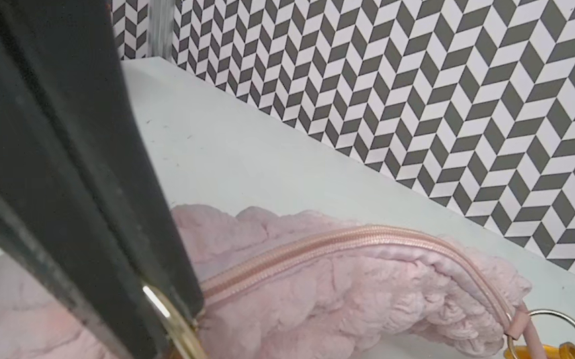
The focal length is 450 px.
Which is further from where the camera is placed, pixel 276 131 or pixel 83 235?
pixel 276 131

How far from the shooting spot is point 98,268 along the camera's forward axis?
6.6 centimetres

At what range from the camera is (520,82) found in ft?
1.70

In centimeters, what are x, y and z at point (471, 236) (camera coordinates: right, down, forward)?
(20.0, 6.3, 54.0)

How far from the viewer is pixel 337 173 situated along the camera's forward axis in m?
0.58

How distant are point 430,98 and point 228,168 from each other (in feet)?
0.80

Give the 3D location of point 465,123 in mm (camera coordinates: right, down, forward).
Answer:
(192, -54, 553)

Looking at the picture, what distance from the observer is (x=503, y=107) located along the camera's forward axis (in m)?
0.53

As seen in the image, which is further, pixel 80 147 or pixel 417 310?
pixel 417 310

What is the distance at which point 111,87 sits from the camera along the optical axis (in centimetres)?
6.2

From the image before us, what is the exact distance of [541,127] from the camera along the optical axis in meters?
0.52

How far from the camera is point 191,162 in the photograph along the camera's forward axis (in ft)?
1.70

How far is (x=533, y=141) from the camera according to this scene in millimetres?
525

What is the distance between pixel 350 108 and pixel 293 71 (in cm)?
9.7

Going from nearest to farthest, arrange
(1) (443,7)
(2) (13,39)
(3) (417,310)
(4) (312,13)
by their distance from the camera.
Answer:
1. (2) (13,39)
2. (3) (417,310)
3. (1) (443,7)
4. (4) (312,13)

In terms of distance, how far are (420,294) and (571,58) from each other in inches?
15.68

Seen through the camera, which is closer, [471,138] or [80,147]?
[80,147]

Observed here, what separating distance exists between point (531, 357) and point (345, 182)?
339mm

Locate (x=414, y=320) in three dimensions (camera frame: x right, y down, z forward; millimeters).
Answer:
(51, 55, 192)

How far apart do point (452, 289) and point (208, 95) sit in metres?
0.55

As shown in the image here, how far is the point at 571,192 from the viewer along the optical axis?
1.698 ft

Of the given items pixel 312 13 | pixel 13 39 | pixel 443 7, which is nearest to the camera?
pixel 13 39

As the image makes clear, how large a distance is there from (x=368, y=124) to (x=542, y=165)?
0.19m
